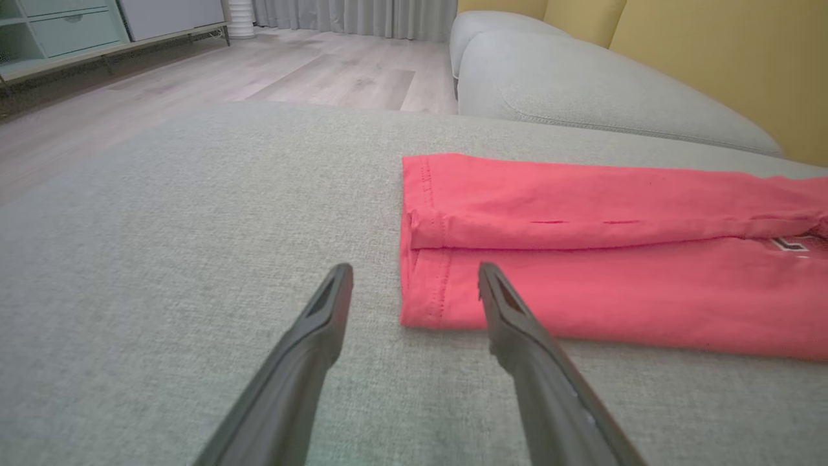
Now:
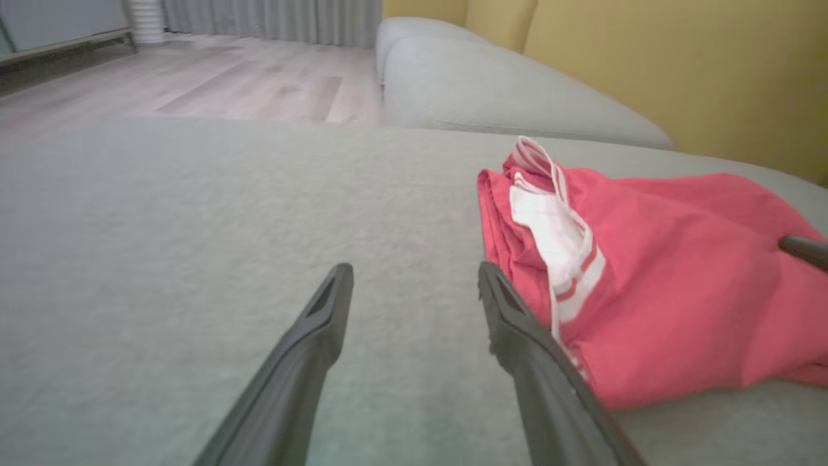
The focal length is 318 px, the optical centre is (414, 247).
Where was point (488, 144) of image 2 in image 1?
[590, 138]
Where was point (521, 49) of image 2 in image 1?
[607, 44]
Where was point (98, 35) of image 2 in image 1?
[198, 27]
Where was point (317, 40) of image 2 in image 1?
[391, 34]
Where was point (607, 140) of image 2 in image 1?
[708, 143]
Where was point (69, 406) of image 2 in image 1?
[253, 329]
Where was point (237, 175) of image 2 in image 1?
[359, 152]
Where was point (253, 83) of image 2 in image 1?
[331, 75]
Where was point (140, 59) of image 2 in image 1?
[232, 51]
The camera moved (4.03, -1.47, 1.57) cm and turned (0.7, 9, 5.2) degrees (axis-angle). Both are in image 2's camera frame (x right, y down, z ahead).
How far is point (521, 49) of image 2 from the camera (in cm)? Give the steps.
In image 1: (607, 44)
Lens distortion: small
Corrected for the turn = (607, 44) rotated by (-0.7, -9, -5.2) degrees = (526, 51)
Shift in x = 526 - 521 = 5 px, too small to triangulate
Estimated depth ≈ 145.9 cm
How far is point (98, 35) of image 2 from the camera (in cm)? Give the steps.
In image 1: (198, 27)
Lens distortion: too large to triangulate
Estimated depth ≈ 175.5 cm
